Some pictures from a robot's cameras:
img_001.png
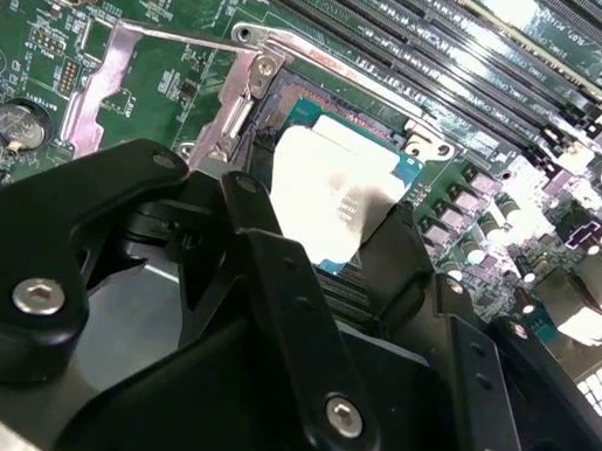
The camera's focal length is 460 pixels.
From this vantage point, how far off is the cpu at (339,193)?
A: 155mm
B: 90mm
A: 155mm
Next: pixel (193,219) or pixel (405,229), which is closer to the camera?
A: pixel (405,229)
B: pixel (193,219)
B: pixel (193,219)
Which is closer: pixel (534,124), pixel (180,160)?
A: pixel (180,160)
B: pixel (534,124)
A: pixel (180,160)
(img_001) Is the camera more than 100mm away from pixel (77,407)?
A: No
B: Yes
A: No
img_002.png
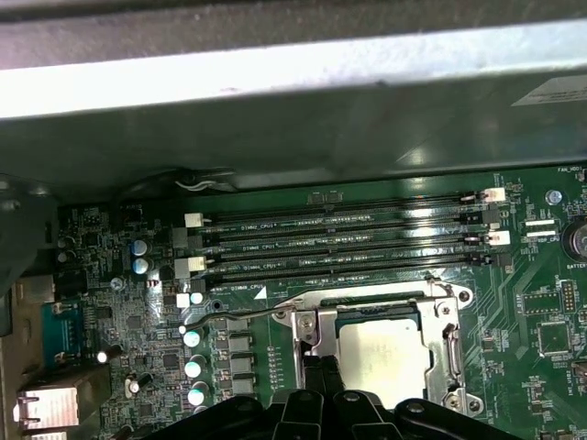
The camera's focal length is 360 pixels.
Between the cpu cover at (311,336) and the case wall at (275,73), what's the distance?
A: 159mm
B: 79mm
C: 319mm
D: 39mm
A: 159mm
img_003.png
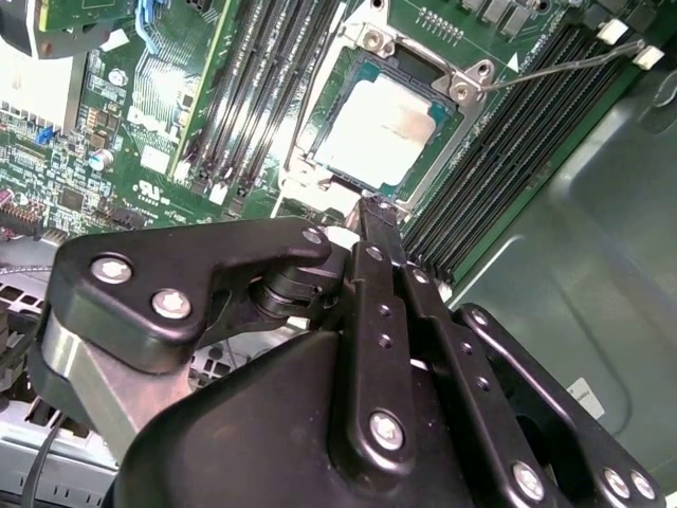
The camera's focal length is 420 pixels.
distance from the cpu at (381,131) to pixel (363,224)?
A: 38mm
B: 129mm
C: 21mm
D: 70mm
D: 70mm
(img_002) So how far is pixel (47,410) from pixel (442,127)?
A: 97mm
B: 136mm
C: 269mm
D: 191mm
D: 191mm
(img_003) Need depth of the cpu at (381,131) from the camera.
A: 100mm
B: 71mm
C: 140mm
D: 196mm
D: 196mm
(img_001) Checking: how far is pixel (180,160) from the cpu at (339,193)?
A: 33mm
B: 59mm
B: 59mm
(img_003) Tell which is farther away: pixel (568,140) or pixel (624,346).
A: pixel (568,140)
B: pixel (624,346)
A: pixel (568,140)
